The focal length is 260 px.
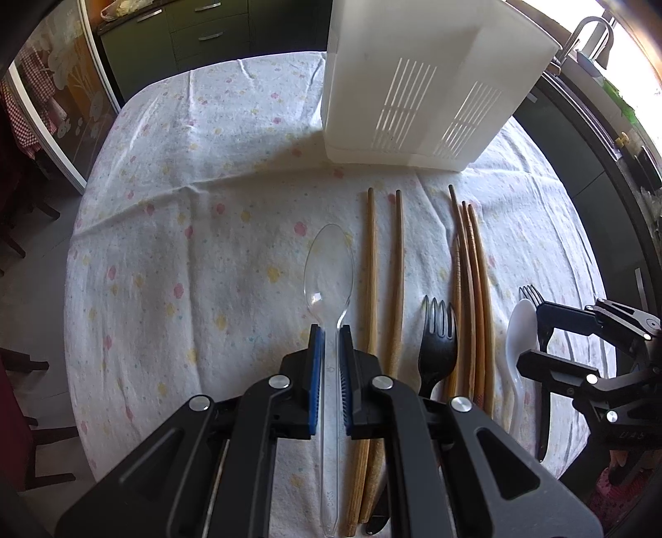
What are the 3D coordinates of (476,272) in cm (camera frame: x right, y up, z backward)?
(10.5, -0.1, -15.9)

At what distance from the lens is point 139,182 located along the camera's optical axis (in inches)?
6.32

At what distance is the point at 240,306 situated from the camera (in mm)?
140

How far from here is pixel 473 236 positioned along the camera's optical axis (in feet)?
0.562

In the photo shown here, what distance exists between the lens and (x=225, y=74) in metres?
0.225

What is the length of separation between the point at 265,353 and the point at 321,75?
29.6 cm

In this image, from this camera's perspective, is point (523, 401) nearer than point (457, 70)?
No

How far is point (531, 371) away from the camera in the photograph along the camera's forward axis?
0.102 meters

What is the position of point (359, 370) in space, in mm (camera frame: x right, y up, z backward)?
(11, -36, -87)

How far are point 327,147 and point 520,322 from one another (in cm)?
19.1

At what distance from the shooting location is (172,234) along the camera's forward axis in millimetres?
149

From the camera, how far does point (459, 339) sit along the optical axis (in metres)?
0.148

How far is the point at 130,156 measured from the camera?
17.0cm

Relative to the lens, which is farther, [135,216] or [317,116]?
[317,116]

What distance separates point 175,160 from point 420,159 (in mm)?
202

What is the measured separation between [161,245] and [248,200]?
0.224 feet

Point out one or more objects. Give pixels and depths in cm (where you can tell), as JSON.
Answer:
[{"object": "curved tap", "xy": [605, 53]}, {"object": "glass door", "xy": [54, 111]}, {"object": "flowered cloth", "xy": [186, 248], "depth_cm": 14.7}]

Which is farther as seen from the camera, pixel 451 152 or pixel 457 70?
pixel 451 152
